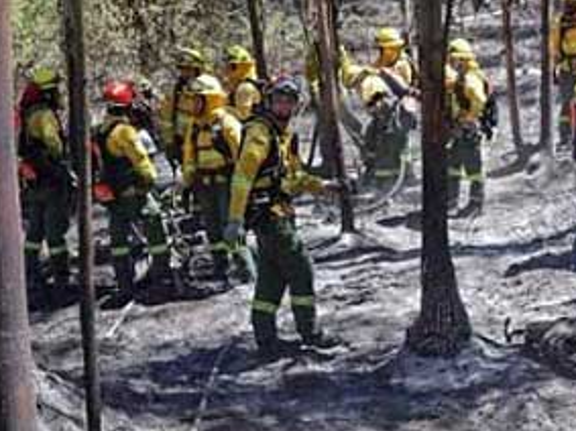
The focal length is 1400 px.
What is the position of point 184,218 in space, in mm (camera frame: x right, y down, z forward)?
(-1001, 27, 13666)

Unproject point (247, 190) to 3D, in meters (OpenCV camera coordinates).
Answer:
(-0.28, -0.17, 9.60)

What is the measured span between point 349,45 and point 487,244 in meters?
12.9

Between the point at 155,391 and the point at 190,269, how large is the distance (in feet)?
9.22

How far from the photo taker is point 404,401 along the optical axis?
29.2 feet

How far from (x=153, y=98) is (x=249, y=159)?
222 inches

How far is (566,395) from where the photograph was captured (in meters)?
8.77

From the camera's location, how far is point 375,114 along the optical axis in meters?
14.7

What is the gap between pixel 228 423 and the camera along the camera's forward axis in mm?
8798

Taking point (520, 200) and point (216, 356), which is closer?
point (216, 356)

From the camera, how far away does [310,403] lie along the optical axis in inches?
357

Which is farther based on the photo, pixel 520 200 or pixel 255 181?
pixel 520 200

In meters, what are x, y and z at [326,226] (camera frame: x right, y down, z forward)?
(0.39, 0.11, 13.93)

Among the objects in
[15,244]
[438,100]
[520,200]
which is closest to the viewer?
[15,244]

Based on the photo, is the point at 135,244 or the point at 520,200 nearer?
the point at 135,244

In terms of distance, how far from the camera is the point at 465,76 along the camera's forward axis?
45.4 feet

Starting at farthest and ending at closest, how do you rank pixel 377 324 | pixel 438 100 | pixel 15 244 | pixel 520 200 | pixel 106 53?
pixel 106 53 > pixel 520 200 > pixel 377 324 > pixel 438 100 > pixel 15 244

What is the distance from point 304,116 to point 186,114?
8258mm

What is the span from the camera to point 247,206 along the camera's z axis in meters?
9.64

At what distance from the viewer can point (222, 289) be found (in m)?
11.7

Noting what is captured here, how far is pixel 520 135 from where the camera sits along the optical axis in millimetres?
17169

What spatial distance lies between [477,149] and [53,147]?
15.3ft

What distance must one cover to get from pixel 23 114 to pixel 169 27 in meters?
8.07
